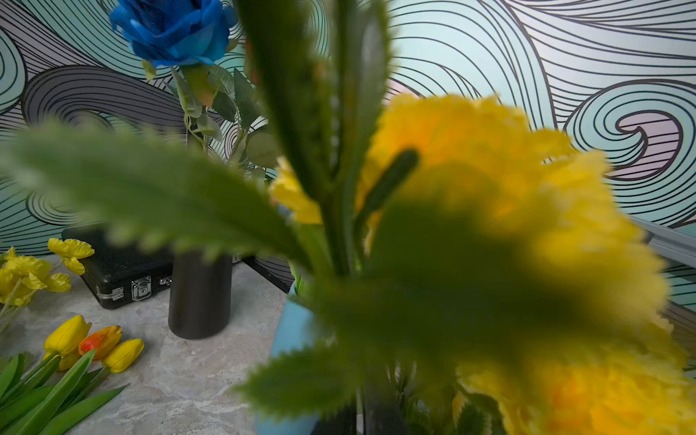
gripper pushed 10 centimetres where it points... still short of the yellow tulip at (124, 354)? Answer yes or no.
yes
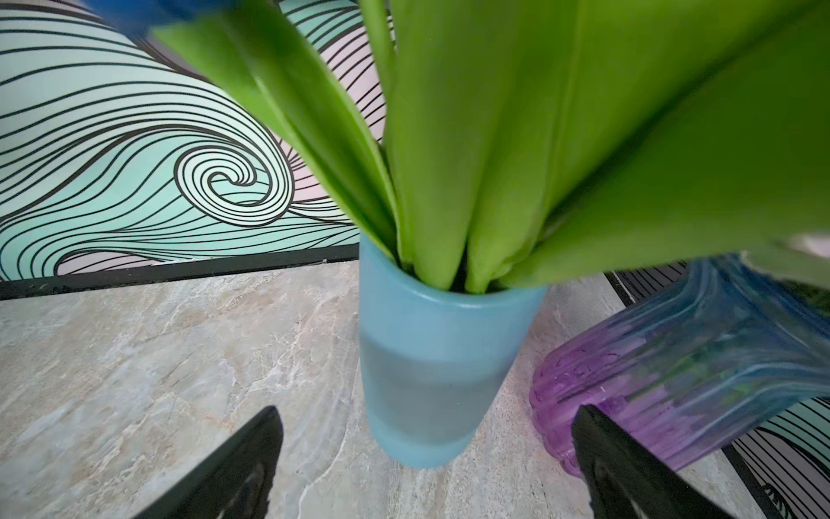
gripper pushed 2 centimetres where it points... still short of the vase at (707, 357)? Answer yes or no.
yes
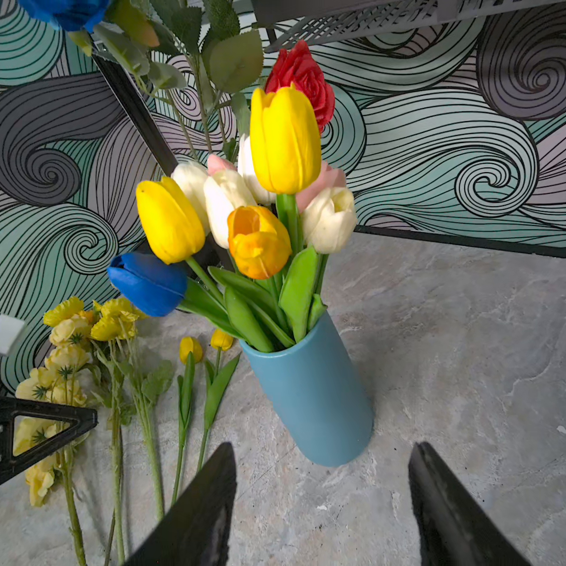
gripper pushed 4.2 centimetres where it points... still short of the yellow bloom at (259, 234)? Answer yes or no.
yes
